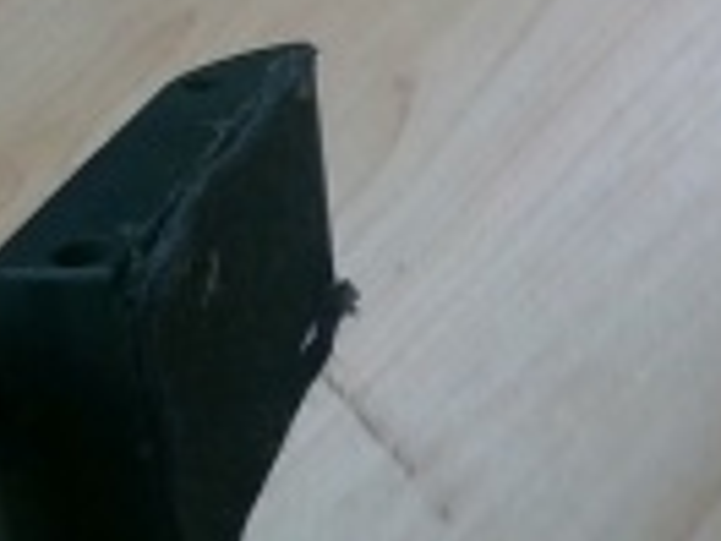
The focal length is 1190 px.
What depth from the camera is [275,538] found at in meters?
0.236

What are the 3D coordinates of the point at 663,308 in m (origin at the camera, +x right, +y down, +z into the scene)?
(0.058, 0.008, 0.222)

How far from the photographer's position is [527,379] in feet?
0.748

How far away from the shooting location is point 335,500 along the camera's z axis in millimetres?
235

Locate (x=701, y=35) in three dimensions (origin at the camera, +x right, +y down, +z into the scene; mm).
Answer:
(73, -50, 242)

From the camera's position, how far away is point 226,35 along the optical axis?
294mm

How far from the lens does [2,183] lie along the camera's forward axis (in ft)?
0.991

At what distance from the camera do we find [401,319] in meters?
0.244

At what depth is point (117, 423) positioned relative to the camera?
79 millimetres

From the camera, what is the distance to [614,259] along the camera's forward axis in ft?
0.753

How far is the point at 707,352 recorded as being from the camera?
21.5 centimetres

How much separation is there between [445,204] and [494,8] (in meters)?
0.050

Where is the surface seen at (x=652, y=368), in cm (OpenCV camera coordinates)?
(5.5, 1.9, 21.8)
